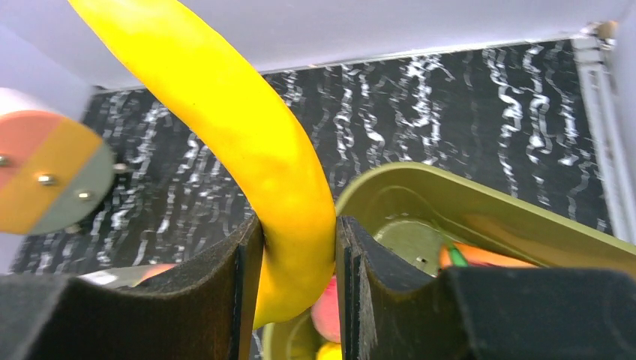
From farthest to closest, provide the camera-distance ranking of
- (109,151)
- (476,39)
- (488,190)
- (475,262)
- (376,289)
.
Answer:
(109,151) → (476,39) → (475,262) → (488,190) → (376,289)

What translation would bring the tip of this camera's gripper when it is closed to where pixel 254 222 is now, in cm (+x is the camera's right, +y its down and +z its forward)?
(-1.7, -0.2, -2.1)

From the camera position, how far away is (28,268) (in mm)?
691

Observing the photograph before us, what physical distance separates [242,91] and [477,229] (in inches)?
14.84

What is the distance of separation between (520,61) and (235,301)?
632 millimetres

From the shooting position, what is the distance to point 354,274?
90 millimetres

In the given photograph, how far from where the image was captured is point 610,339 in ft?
0.099

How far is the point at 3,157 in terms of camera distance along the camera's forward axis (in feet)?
1.692

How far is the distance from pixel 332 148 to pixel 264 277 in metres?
0.460

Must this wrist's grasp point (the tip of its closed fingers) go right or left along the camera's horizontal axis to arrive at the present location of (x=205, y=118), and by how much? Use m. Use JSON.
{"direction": "left", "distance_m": 0.027}

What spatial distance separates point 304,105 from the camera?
64.8cm

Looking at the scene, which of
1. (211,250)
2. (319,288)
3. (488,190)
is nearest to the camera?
(211,250)

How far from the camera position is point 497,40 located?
0.575 metres

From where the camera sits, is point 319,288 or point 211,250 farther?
point 319,288

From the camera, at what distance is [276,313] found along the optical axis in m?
0.154

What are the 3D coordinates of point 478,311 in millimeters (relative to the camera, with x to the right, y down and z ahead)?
(16, 13, 32)

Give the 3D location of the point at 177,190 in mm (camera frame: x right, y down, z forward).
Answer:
(-285, 15, 655)

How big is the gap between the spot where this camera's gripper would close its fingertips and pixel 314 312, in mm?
260

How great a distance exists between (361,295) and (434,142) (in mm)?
500

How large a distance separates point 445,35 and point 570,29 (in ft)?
0.642

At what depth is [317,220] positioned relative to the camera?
0.413 feet

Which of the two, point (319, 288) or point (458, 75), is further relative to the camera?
point (458, 75)

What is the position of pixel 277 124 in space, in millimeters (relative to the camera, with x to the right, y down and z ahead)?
(-13, -20, 108)

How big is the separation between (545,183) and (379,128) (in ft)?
0.863

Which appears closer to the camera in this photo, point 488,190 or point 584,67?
point 488,190

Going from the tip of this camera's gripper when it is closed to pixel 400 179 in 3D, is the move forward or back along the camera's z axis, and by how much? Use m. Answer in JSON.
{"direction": "forward", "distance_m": 0.222}

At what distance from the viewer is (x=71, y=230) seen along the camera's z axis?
0.683 metres
